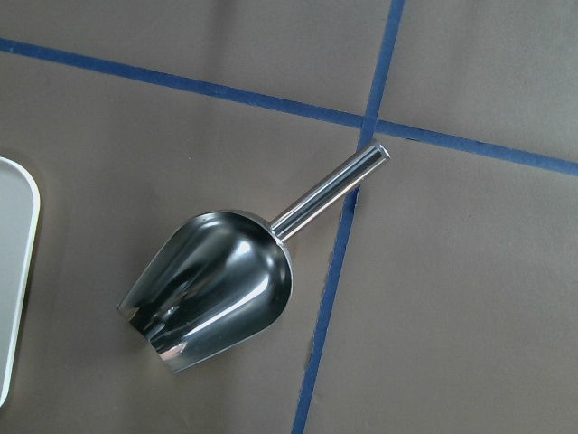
Depth of pixel x=66, y=91 from the viewer?
1. 2.5 inches 2. 13.0 inches 3. 7.5 inches 4. 4.3 inches

2. 13.0 inches

I'm wondering how far pixel x=392, y=360 is from pixel x=457, y=326.
1. 2.4 inches 2. 1.7 inches

1. 2.4 inches

distance from camera to pixel x=517, y=264?
1. 62.4 inches 2. 28.9 inches 3. 6.2 inches 4. 13.3 inches

4. 13.3 inches

Distance from pixel x=66, y=91 to pixel x=56, y=218?
1. 1.9 inches 2. 4.0 inches

2. 4.0 inches

Looking at this photo, what's the depth of pixel x=392, y=360?
1. 3.3 inches 2. 13.7 inches 3. 27.7 inches 4. 6.8 inches

2. 13.7 inches

